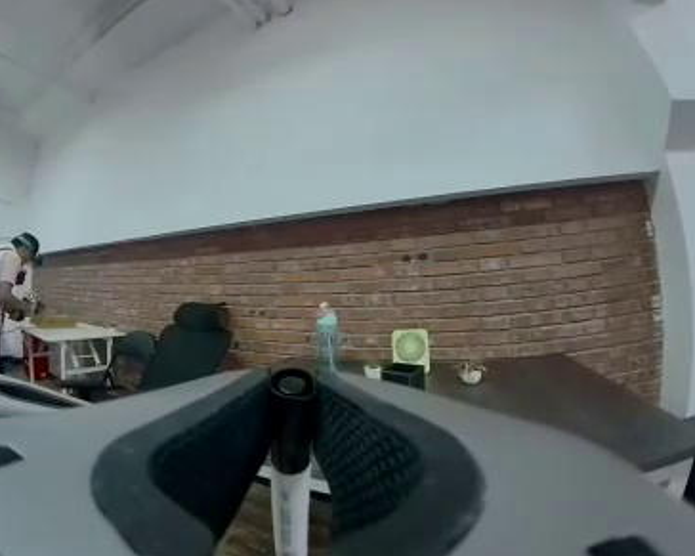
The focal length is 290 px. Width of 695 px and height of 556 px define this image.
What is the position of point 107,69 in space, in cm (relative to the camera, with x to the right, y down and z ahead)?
(-234.9, -203.9, 180.2)

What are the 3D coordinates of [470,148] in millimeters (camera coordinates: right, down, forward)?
(518, -512, 1084)

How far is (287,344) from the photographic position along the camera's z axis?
4.721 feet

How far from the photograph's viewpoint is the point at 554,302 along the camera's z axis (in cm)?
110.8

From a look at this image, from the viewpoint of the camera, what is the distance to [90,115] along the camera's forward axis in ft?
6.772

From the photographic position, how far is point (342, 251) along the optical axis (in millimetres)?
1373

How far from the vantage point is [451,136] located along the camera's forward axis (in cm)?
110.5

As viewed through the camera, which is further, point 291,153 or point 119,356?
point 119,356

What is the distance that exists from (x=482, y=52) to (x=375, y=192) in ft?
2.775

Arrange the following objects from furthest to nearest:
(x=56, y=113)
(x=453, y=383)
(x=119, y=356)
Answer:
(x=56, y=113) → (x=119, y=356) → (x=453, y=383)

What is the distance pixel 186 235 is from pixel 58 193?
229.6 cm

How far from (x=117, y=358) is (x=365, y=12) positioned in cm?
280.9

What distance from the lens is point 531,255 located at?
113.9 cm

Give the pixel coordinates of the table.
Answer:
(590,411)

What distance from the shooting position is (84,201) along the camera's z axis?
1.924 metres

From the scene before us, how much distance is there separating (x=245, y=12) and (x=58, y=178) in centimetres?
292.2

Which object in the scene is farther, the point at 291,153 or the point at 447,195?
the point at 291,153

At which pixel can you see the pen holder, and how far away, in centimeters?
(401, 375), 73.1 centimeters

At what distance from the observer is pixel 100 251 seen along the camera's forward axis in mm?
2000
